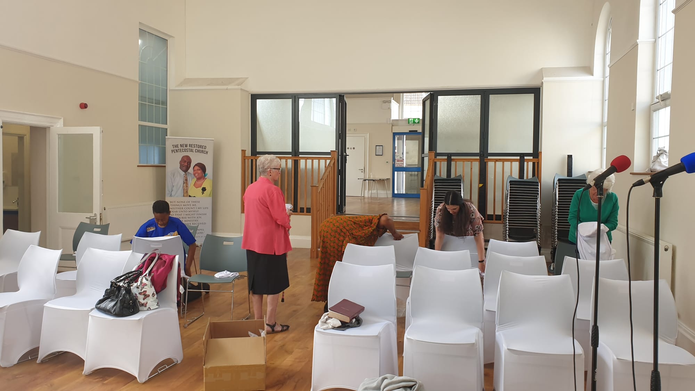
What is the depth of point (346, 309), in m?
3.172
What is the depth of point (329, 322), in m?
3.111
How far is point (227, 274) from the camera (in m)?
4.570
